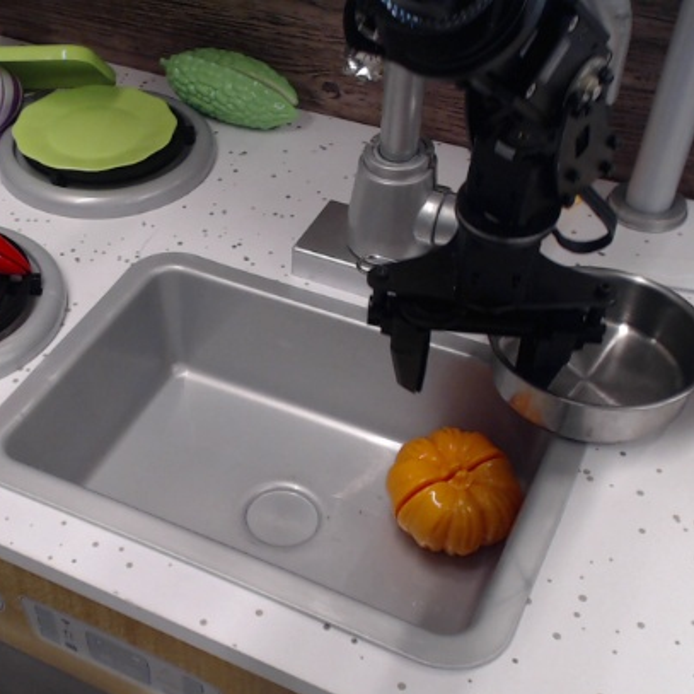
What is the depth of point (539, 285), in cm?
44.1
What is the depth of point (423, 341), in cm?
46.0
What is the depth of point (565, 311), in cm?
44.6
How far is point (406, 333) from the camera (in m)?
0.457
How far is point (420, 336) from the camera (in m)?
0.457
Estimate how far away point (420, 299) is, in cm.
45.5
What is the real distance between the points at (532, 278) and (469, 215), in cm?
5.7
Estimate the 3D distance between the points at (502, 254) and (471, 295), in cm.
2.6
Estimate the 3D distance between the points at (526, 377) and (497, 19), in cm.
23.0
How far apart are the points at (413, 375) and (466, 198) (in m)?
0.099
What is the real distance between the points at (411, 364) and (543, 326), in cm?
6.0
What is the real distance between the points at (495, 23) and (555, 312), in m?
0.191
